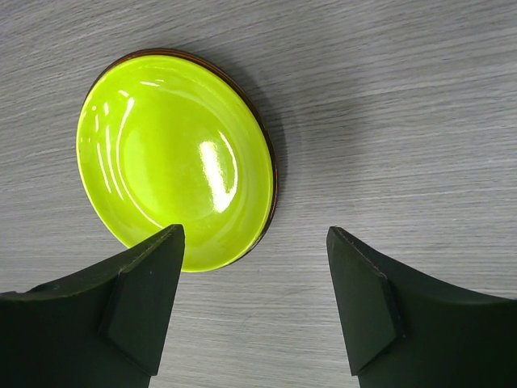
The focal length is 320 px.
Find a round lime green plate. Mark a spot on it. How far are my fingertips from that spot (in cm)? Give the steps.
Where the fingertips would meet: pixel (253, 231), depth ≈ 14.9 cm
Round lime green plate: pixel (174, 149), depth ≈ 22.2 cm
Ahead = object depth − fingertip depth = 22.2 − 14.9 = 7.3 cm
Right of the fingertips ≈ -5.7 cm
Down from the fingertips ≈ -4.9 cm
Total distance = √(ahead² + right² + down²) = √(7.3² + (-5.7)² + (-4.9)²) = 10.5 cm
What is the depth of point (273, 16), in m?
0.186
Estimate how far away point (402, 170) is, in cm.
19.2
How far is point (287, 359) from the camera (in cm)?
27.0
